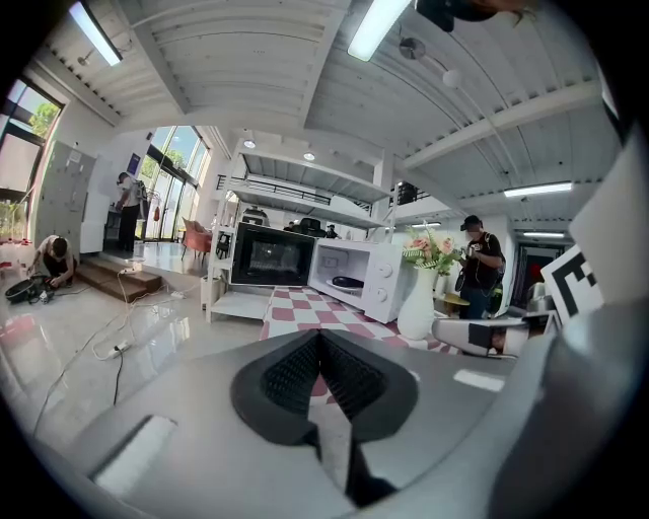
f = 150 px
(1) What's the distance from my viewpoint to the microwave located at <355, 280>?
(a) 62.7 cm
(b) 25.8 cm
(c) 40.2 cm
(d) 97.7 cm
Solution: a
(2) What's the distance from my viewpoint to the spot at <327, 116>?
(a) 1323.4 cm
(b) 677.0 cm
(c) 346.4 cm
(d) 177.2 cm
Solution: d
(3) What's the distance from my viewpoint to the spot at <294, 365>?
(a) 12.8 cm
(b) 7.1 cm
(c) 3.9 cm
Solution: b
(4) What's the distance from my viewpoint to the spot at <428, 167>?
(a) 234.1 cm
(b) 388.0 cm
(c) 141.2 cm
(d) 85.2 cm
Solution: a
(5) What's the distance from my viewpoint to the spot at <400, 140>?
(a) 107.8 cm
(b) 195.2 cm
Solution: b
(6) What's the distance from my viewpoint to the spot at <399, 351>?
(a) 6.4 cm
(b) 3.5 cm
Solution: a
